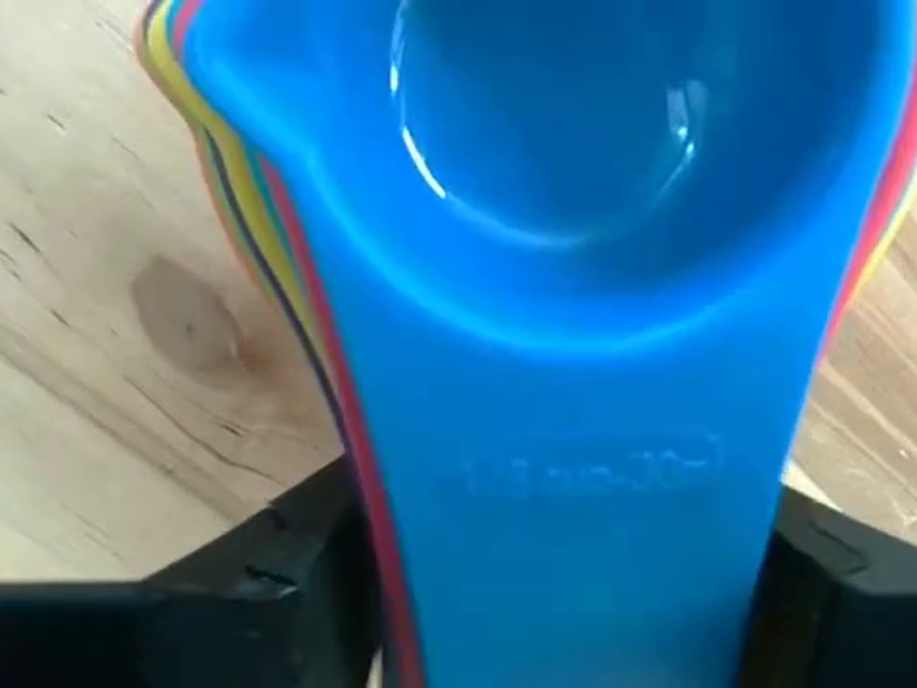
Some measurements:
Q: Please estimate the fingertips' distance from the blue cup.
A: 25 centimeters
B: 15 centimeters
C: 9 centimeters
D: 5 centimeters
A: D: 5 centimeters
